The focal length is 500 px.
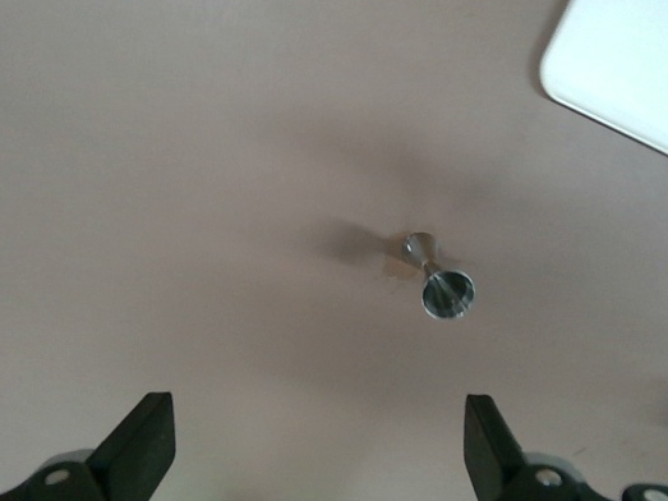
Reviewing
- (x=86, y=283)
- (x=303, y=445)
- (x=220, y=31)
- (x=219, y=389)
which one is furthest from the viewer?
(x=303, y=445)

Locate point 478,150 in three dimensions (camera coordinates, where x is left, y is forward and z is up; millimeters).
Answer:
(-149, 504, 104)

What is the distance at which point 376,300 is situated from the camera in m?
0.56

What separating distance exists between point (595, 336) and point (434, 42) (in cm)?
40.1

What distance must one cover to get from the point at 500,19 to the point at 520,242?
233 millimetres

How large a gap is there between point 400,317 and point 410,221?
0.379 feet

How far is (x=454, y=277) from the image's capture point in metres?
0.42

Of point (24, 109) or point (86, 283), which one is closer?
point (24, 109)

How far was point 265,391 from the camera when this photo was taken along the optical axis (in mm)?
592

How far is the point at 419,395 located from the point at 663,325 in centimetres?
31.5

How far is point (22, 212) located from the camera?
19.54 inches

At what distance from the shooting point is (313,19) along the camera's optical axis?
45.0 cm

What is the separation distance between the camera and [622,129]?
503 mm

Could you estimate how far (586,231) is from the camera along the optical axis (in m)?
0.55

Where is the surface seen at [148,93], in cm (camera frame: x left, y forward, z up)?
(17.3, 46.4, 14.7)

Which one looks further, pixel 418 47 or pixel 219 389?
pixel 219 389

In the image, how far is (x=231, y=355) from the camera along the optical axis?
0.57m

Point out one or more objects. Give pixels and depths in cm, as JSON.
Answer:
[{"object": "jigger", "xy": [440, 280], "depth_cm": 42.1}]
